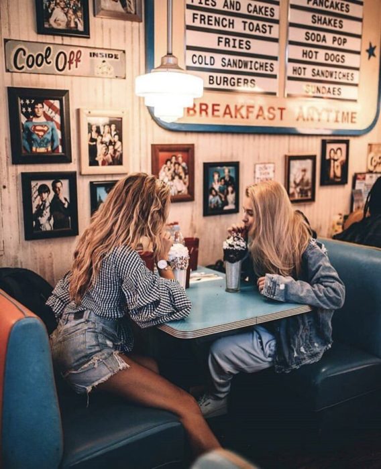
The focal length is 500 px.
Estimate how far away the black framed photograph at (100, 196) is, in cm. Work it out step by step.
Endpoints: (116, 180), (91, 216)
Real span ≈ 26.2 cm
Span in the image = √((116 - 91)² + (216 - 180)²) = 44 px
Distance from the camera = focal length · real span / span in the image = 500 · 26.2 / 44 = 297.7 cm
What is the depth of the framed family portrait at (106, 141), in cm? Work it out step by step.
Endpoints: (103, 110), (103, 174)
Real span ≈ 38.4 cm
Span in the image = 174 - 110 = 64 px
Distance from the camera = focal length · real span / span in the image = 500 · 38.4 / 64 = 300.0 cm
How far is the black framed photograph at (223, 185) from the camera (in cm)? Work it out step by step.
Endpoints: (221, 162), (221, 214)
Real span ≈ 37.0 cm
Span in the image = 214 - 162 = 52 px
Distance from the camera = focal length · real span / span in the image = 500 · 37.0 / 52 = 355.8 cm
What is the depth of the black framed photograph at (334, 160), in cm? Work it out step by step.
Endpoints: (335, 139), (333, 185)
Real span ≈ 38.5 cm
Span in the image = √((335 - 333)² + (185 - 139)²) = 46 px
Distance from the camera = focal length · real span / span in the image = 500 · 38.5 / 46 = 418.5 cm
